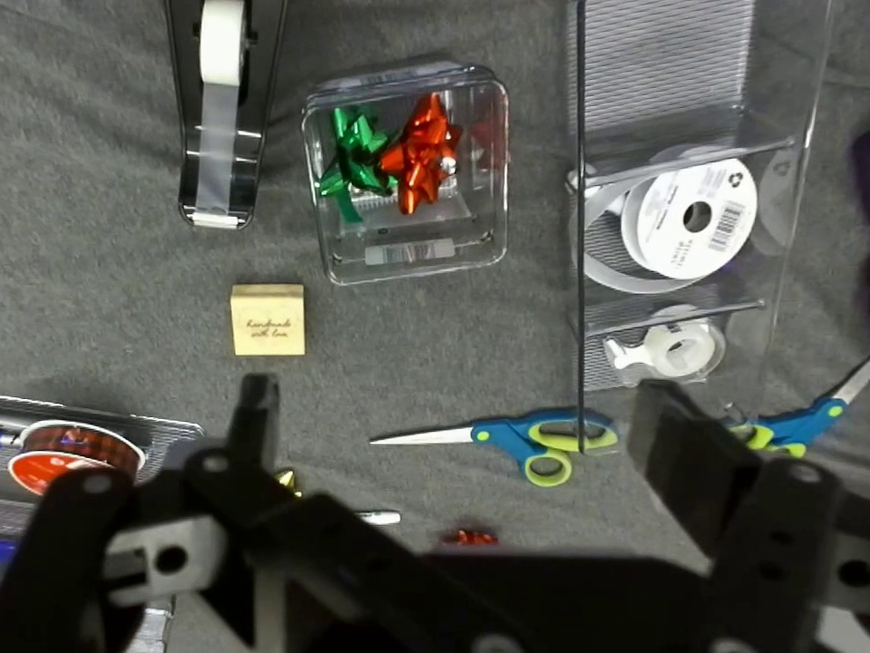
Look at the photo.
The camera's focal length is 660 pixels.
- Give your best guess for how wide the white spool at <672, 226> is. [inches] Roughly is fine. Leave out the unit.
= 4
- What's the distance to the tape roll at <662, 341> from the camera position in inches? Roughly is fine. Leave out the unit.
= 20
